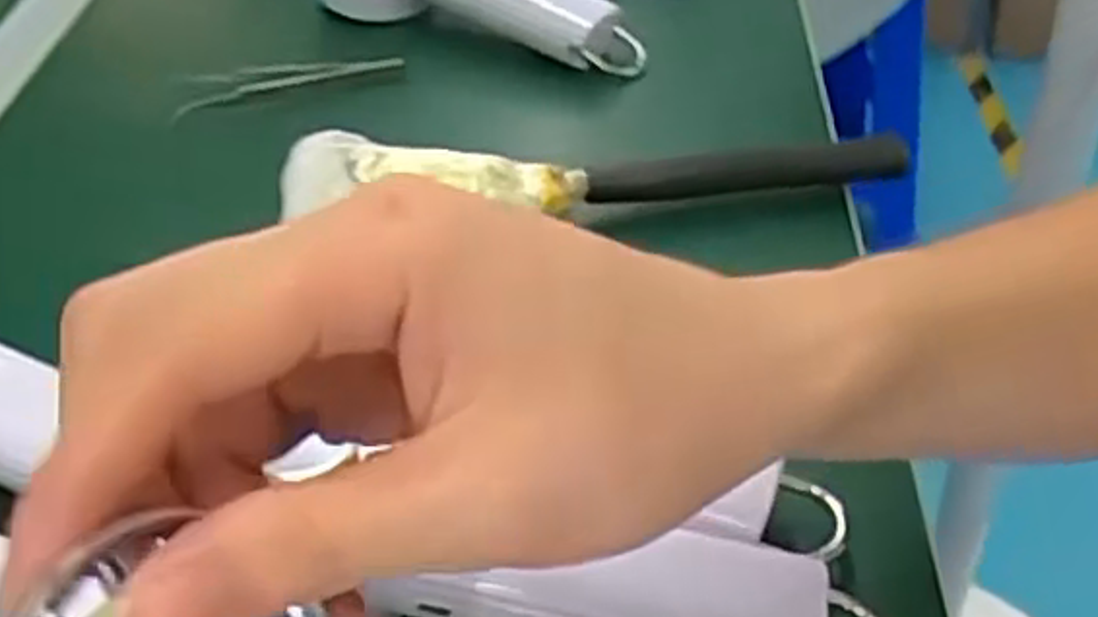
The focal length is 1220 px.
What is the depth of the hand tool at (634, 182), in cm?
48.5
